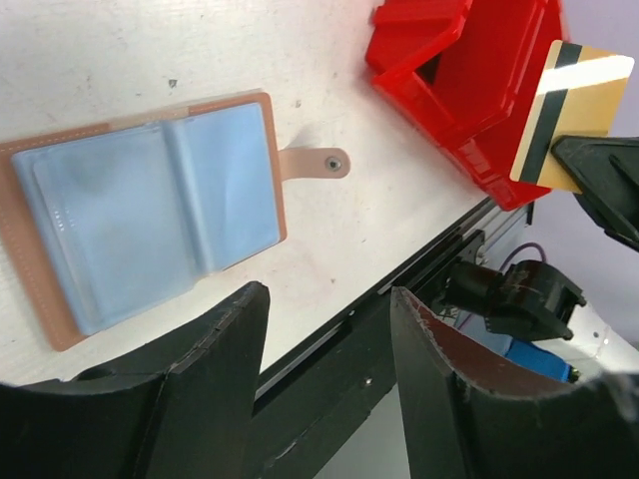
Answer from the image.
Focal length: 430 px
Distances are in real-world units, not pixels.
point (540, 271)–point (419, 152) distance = 20 centimetres
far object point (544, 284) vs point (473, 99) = point (544, 284)
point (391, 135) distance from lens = 40 centimetres
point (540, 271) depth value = 47 centimetres
